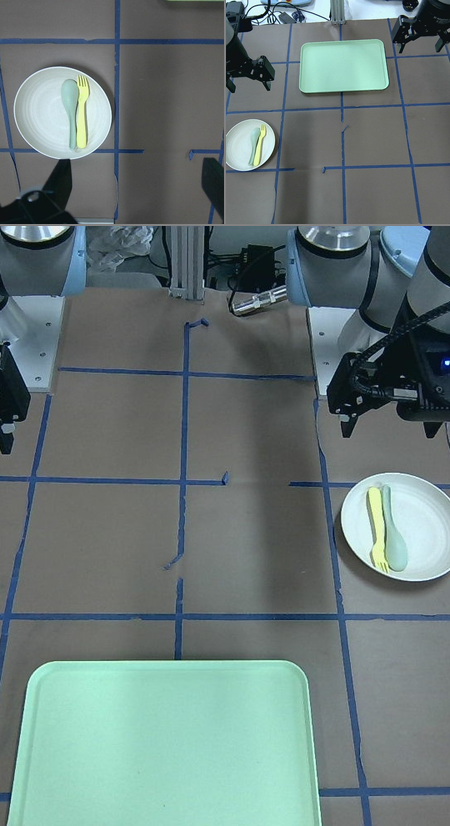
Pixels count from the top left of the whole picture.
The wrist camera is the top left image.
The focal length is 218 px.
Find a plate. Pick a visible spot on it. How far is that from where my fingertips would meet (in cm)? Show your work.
Where the fingertips would meet: pixel (136, 164), depth ≈ 15.9 cm
Plate: pixel (42, 117), depth ≈ 47.5 cm
Ahead = object depth − fingertip depth = 47.5 − 15.9 = 31.6 cm
Right of the fingertips ≈ -18.1 cm
Down from the fingertips ≈ -2.5 cm
Total distance = √(ahead² + right² + down²) = √(31.6² + (-18.1)² + (-2.5)²) = 36.5 cm
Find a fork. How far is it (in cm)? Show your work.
Position in the image: (82, 117)
Opposite edges: (82, 148), (83, 76)
Apparent size = √((83 − 82)² + (148 − 76)²) = 72 px
Actual size ≈ 15.6 cm
Distance from the camera = focal length × actual size ÷ apparent size = 218 × 15.6 ÷ 72 = 47.2 cm
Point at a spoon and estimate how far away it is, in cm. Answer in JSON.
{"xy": [70, 107], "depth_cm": 45.1}
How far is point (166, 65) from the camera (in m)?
0.44
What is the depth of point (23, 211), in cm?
9.0
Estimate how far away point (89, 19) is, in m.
0.41
